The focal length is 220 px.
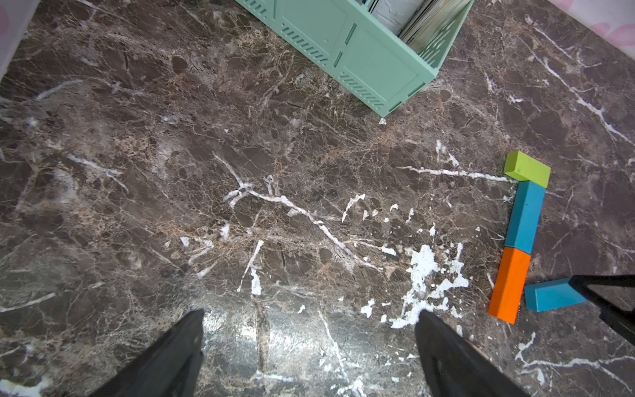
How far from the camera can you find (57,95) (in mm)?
213

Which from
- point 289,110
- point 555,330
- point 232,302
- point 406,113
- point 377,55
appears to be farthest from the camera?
point 555,330

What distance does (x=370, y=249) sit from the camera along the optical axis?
0.269 metres

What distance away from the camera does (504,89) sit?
32.3 centimetres

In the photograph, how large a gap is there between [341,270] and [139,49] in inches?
12.21

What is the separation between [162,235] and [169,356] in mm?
185

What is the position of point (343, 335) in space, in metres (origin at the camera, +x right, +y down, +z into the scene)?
(0.039, 0.149, 0.257)

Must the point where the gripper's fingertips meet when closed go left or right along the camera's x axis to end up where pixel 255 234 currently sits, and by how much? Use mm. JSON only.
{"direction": "left", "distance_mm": 59}

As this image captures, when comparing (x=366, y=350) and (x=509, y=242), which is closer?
(x=366, y=350)

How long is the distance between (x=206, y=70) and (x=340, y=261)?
0.813ft

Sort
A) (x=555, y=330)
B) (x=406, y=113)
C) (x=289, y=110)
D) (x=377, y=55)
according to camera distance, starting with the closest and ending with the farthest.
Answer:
1. (x=377, y=55)
2. (x=289, y=110)
3. (x=406, y=113)
4. (x=555, y=330)

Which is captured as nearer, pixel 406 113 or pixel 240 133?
pixel 240 133

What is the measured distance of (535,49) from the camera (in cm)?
33.9

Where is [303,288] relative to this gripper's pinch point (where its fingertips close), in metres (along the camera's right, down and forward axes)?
(-0.008, 0.045, 0.155)

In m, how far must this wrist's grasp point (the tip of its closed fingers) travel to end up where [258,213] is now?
0.163

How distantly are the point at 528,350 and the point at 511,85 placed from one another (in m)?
0.353

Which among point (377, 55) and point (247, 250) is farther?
point (247, 250)

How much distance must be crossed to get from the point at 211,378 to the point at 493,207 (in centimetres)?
39.8

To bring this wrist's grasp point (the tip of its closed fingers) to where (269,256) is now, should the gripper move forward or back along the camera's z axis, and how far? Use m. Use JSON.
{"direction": "forward", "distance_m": 0.149}

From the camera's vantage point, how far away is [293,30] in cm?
24.1

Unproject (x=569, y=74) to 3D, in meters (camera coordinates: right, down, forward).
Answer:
(0.410, -0.182, 0.351)

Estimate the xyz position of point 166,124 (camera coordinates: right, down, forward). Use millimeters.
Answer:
(-149, -72, 231)

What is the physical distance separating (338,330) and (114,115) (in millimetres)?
318

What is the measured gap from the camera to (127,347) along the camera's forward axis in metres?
0.213

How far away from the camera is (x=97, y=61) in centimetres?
22.2

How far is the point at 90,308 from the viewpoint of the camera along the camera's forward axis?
209 millimetres

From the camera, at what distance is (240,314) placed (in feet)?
0.772
